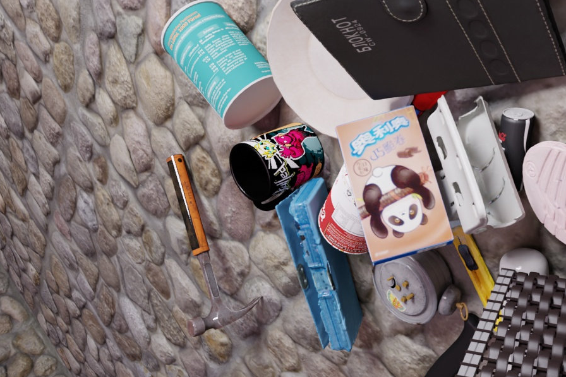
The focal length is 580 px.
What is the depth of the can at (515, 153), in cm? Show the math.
Edges: (530, 110), (517, 190)
Physical span ≈ 8.1 cm
Span in pixels = √((530 − 517)² + (190 − 110)²) = 81 px
Distance = focal length × physical span ÷ span in pixels = 580 × 8.1 ÷ 81 = 58.0 cm
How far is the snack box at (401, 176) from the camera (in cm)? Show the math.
Edges: (372, 116), (411, 254)
Physical span ≈ 15.1 cm
Span in pixels = √((411 − 372)² + (254 − 116)²) = 143 px
Distance = focal length × physical span ÷ span in pixels = 580 × 15.1 ÷ 143 = 61.2 cm
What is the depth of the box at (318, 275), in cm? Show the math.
Edges: (300, 187), (349, 351)
Physical span ≈ 23.5 cm
Span in pixels = √((349 − 300)² + (351 − 187)²) = 171 px
Distance = focal length × physical span ÷ span in pixels = 580 × 23.5 ÷ 171 = 79.7 cm
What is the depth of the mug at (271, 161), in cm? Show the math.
Edges: (239, 189), (314, 131)
Physical span ≈ 12.9 cm
Span in pixels = √((314 − 239)² + (189 − 131)²) = 95 px
Distance = focal length × physical span ÷ span in pixels = 580 × 12.9 ÷ 95 = 78.8 cm
